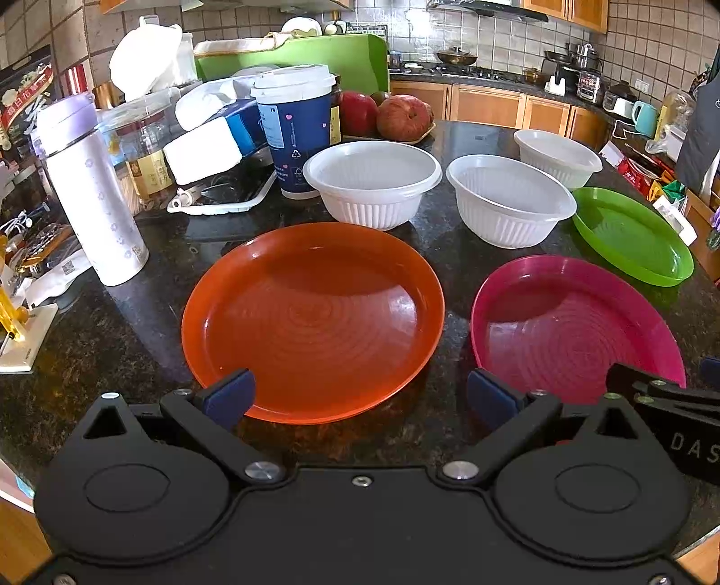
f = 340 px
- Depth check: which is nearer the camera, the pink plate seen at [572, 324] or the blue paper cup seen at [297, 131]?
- the pink plate
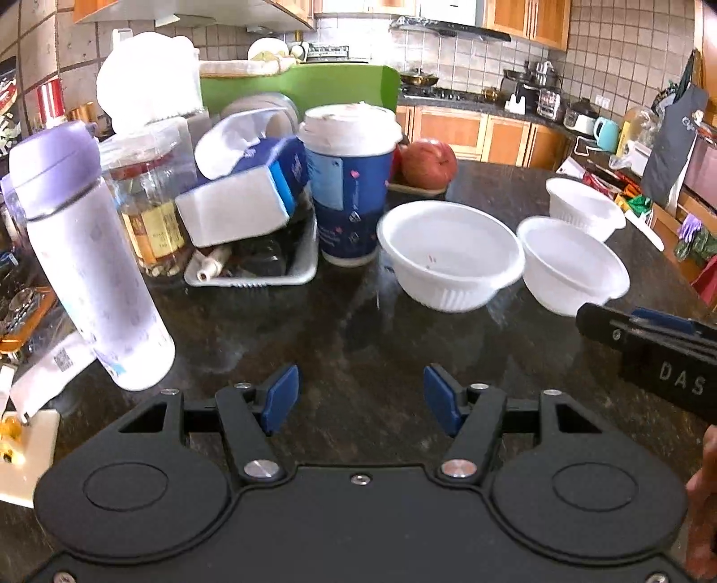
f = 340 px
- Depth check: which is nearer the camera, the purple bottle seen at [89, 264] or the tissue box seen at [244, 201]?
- the purple bottle
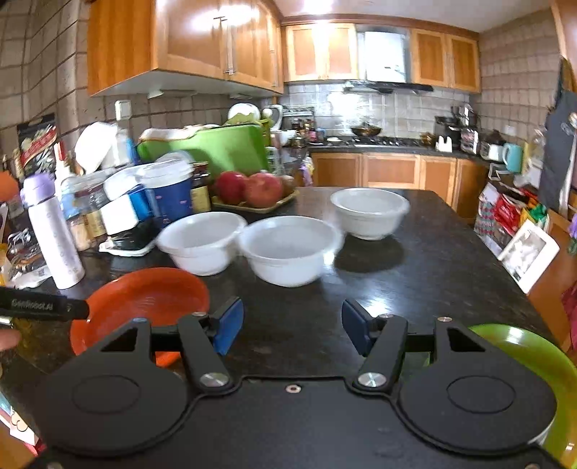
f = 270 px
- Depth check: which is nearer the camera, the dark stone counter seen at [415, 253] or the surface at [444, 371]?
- the surface at [444, 371]
